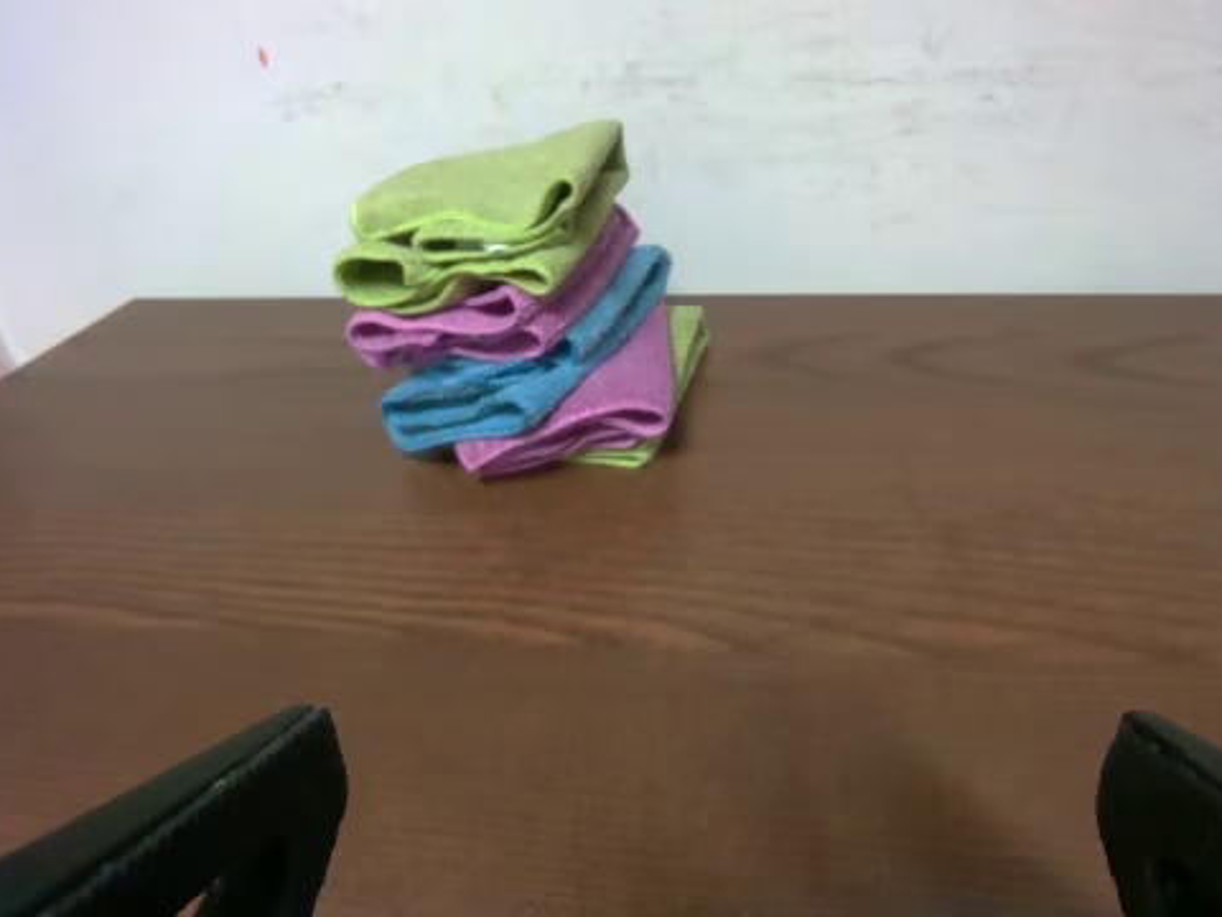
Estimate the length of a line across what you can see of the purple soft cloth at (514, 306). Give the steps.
True size ≈ 14.0 cm
Opposite edges: (372, 365), (622, 263)
Apparent size = √((622 - 372)² + (365 - 263)²) = 270 px
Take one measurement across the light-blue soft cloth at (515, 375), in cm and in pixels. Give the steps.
True size ≈ 17.1 cm
Opposite edges: (394, 444), (663, 293)
Apparent size = √((663 - 394)² + (444 - 293)²) = 308 px
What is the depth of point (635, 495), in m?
0.42
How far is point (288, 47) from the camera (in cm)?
59.8
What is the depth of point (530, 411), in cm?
39.5
